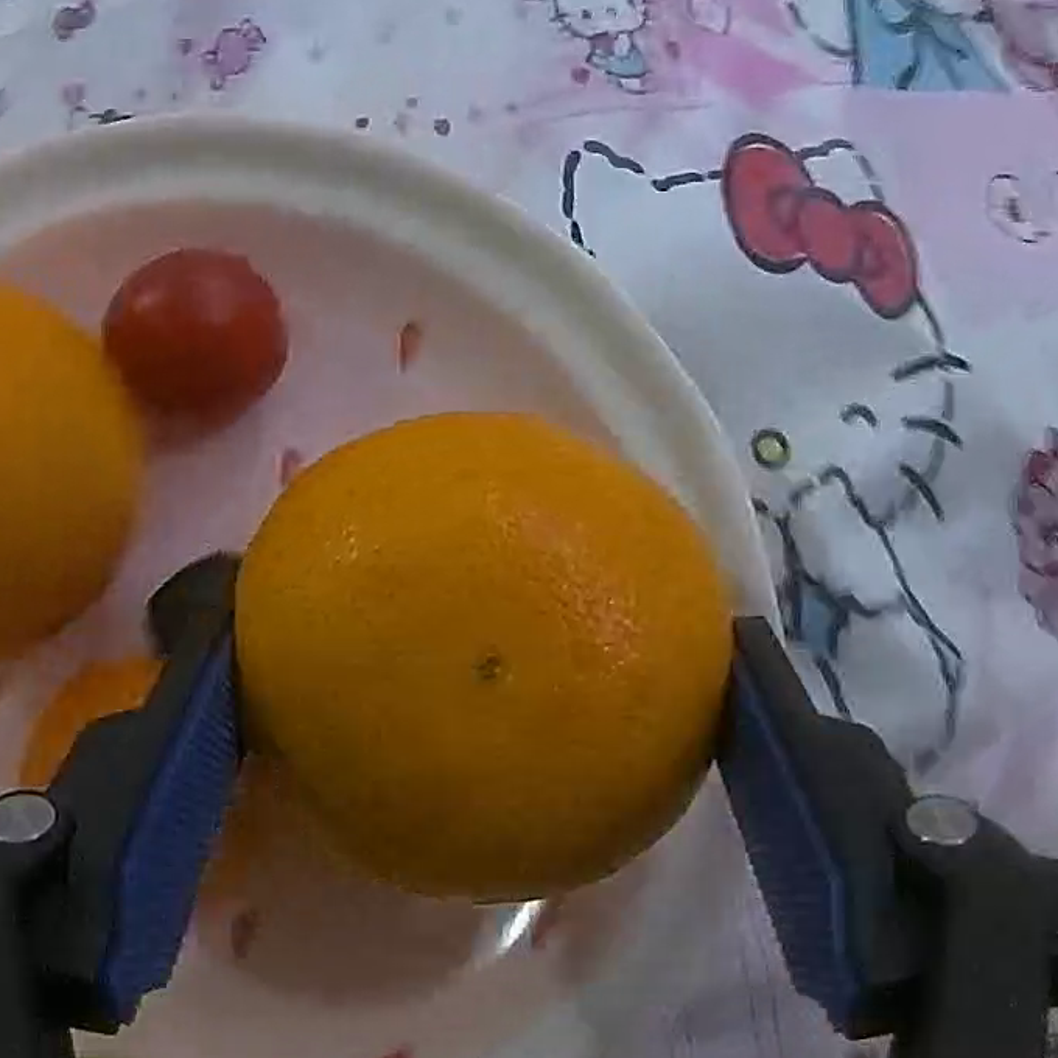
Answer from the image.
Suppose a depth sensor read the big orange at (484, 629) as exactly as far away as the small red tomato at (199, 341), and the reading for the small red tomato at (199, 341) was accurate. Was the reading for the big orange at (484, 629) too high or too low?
too high

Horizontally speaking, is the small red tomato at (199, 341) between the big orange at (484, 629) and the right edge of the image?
no

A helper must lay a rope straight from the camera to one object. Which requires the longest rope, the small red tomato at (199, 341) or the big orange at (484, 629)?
the small red tomato

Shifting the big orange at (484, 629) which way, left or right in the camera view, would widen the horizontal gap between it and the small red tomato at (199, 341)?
right

